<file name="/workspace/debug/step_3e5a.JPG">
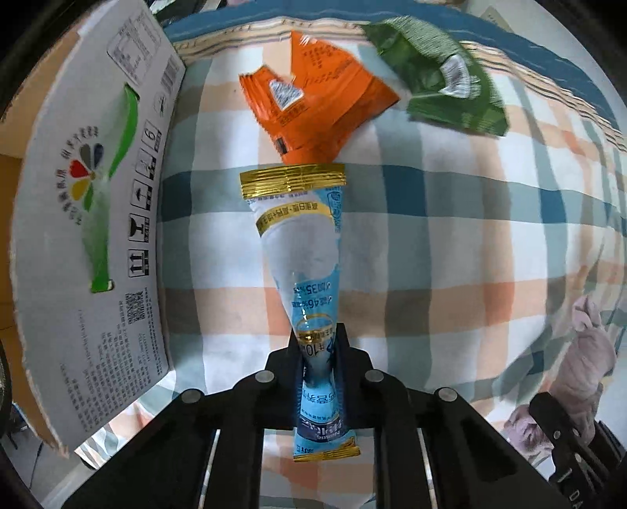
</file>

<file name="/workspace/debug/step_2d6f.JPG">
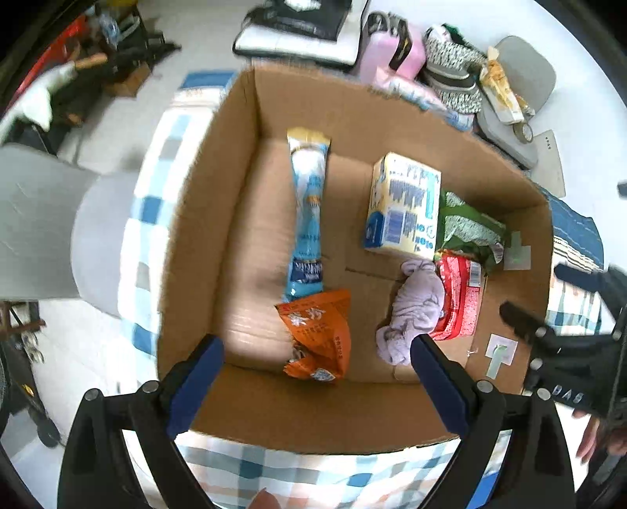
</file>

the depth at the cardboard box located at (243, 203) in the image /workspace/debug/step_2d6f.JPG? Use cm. about 21.9 cm
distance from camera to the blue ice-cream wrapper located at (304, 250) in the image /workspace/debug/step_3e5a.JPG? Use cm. about 8.6 cm
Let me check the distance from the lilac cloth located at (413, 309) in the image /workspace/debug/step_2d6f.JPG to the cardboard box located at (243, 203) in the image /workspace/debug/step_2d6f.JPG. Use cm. about 18.8 cm
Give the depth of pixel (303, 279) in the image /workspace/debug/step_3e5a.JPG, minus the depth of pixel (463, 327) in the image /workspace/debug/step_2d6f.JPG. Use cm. -13.9 cm
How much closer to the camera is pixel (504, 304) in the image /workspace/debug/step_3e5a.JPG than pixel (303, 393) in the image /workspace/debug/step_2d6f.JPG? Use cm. 7.3 cm
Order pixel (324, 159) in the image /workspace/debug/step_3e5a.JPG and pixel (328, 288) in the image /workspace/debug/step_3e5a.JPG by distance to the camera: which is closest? pixel (328, 288) in the image /workspace/debug/step_3e5a.JPG
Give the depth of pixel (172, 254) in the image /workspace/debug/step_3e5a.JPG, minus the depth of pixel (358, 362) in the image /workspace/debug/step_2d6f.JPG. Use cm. -11.3 cm
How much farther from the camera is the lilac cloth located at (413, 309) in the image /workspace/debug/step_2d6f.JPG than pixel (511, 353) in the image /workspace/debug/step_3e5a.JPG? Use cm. 8.1 cm
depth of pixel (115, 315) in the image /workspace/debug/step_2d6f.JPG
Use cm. about 48.4 cm
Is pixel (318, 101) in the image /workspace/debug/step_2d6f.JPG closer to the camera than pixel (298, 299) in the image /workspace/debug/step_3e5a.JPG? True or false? false
